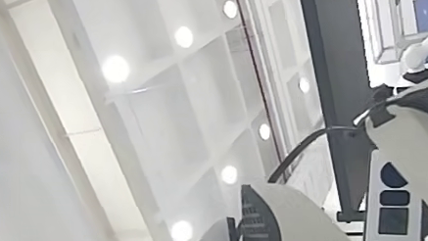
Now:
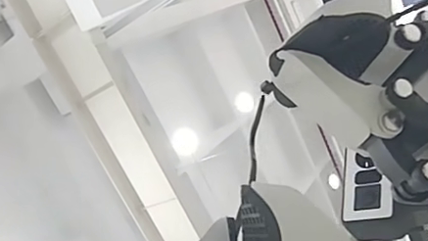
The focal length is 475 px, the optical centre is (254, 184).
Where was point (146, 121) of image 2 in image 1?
[76, 42]
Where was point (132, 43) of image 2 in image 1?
out of view
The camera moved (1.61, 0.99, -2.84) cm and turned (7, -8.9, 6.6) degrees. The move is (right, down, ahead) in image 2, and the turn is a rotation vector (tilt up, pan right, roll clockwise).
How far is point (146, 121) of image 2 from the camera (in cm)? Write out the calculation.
Match in image 1: (76, 42)
Lens distortion: small
Corrected for the turn = (76, 42) rotated by (-7, 8.9, -6.6) degrees = (149, 124)
Shift in x = 149 − 146 = 3 px, too small to triangulate
Depth by eye ≈ 321.2 cm
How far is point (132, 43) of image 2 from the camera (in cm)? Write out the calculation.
Match in image 1: out of view, so can't triangulate
Depth by eye ≈ 354.4 cm
